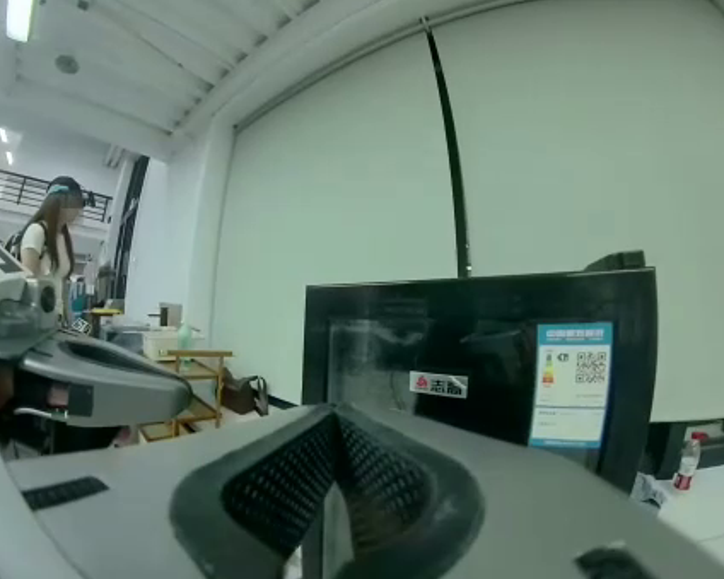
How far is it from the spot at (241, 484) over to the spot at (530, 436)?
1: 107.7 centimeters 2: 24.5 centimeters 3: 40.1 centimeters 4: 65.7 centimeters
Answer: 2
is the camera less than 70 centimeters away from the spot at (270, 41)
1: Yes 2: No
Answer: 2
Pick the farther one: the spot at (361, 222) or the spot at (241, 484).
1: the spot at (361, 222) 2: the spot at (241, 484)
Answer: 1
